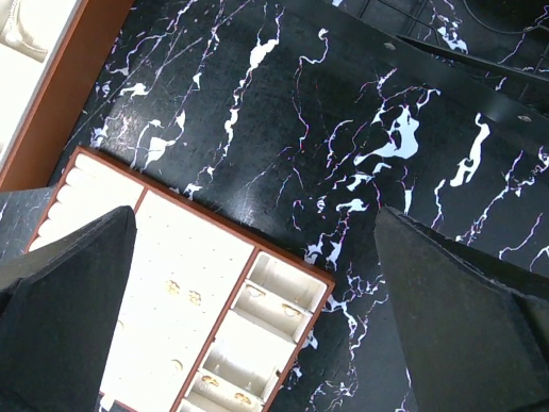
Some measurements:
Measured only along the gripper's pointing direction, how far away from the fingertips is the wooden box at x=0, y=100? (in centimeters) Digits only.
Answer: 16.7
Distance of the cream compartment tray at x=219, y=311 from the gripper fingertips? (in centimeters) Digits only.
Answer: 17.6
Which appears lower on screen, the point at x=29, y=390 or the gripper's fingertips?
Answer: the point at x=29, y=390
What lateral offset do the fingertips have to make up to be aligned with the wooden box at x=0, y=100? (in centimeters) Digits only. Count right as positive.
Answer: -20.2
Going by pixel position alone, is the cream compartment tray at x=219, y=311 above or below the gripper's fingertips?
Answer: below
